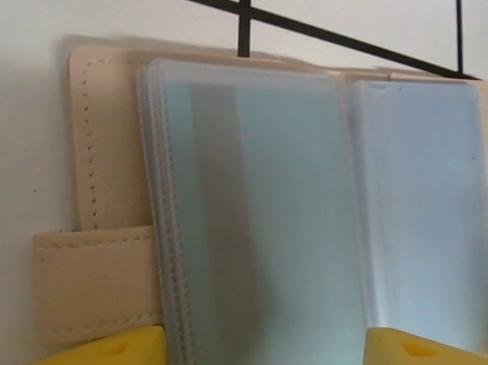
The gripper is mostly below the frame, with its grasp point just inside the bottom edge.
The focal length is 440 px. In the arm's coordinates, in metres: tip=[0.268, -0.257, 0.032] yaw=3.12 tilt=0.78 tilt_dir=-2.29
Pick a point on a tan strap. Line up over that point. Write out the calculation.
Tan strap: at (96, 278)
Where the gripper would land: (232, 334)
Error right in the picture ≈ -0.030 m
Error up in the picture ≈ 0.013 m
Picture right, in the arm's axes = (cos(yaw), sin(yaw)) = (cos(3.12), sin(3.12)) = (-1.000, 0.022)
Picture up, in the arm's axes = (-sin(yaw), cos(yaw)) = (-0.022, -1.000)
Move = error right × picture right + error up × picture up = -0.030 × (-1.000, 0.022) + 0.013 × (-0.022, -1.000) = (0.030, -0.014) m
Target = tip + move = (0.268, -0.257) + (0.030, -0.014) = (0.298, -0.271) m
Distance to move = √(0.030² + (-0.014)²) = 0.033 m
Lined up before moving (within 0.02 m)? 0.033 ≥ 0.02, so no
